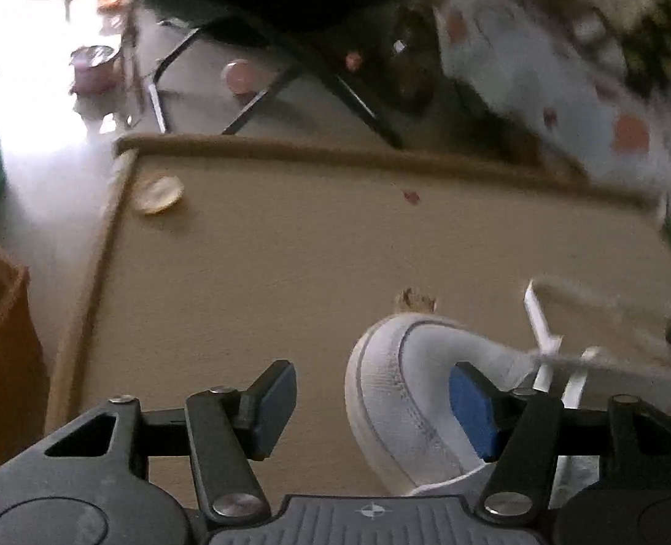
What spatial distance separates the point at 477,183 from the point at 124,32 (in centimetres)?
85.5

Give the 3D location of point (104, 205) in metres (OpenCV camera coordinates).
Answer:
(-0.151, -0.043, 0.272)

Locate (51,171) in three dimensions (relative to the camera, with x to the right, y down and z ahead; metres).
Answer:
(-0.669, -0.229, 0.914)

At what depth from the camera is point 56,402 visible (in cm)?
18.9

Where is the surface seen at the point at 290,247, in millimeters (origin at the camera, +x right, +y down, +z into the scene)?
(-27, -15, 281)

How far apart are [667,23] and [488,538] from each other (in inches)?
53.33

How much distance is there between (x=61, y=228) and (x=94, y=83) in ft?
1.663

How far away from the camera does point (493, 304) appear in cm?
28.3

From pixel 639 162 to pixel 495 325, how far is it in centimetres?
67.5

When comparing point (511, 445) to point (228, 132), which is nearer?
point (511, 445)

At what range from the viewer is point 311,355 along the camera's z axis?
23.8 centimetres

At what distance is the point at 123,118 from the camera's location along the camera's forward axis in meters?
1.070

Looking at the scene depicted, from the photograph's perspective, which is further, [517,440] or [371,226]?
[371,226]

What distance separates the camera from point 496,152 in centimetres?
125.6

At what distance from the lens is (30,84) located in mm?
1118

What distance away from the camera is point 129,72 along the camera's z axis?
0.891m

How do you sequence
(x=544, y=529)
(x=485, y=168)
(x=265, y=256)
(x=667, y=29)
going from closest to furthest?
(x=544, y=529), (x=265, y=256), (x=485, y=168), (x=667, y=29)

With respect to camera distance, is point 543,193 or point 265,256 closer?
point 265,256

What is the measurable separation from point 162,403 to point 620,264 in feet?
1.170

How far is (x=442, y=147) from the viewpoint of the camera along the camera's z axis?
120.5 centimetres

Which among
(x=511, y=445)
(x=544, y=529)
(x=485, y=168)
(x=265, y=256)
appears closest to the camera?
(x=544, y=529)

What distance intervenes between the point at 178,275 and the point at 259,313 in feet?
0.173

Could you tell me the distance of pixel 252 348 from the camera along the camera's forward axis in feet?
0.768
